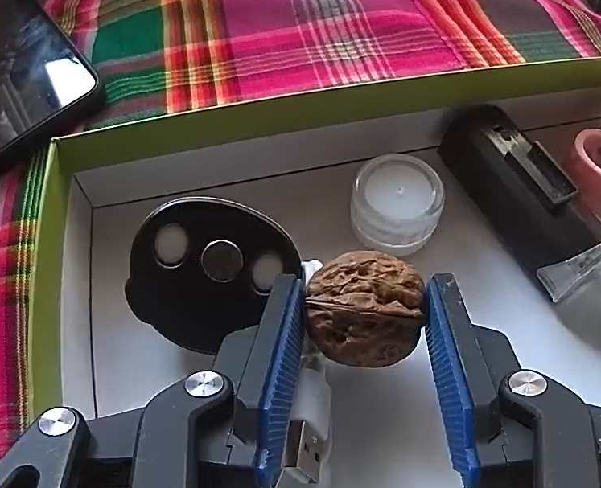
Of the two, pixel (54, 99) and pixel (595, 156), which one is farther back?
pixel (54, 99)
Of the two, pixel (92, 231) and pixel (535, 196), which one is farther back?
pixel (92, 231)
Of the two, pixel (210, 444) and pixel (335, 345), which one is farther back?
pixel (335, 345)
